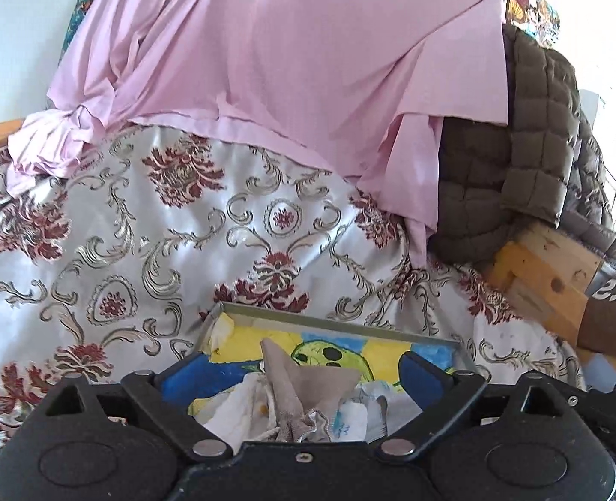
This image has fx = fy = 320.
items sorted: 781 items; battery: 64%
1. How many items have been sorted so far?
781 items
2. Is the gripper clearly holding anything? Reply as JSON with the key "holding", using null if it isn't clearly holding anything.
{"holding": null}
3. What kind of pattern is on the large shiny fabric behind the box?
Red flowers and scrolls
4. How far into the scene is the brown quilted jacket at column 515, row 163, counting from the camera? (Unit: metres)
The brown quilted jacket at column 515, row 163 is at a depth of 0.547 m.
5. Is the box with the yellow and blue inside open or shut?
Open
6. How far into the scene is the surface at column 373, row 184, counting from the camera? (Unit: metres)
The depth of the surface at column 373, row 184 is 0.726 m.
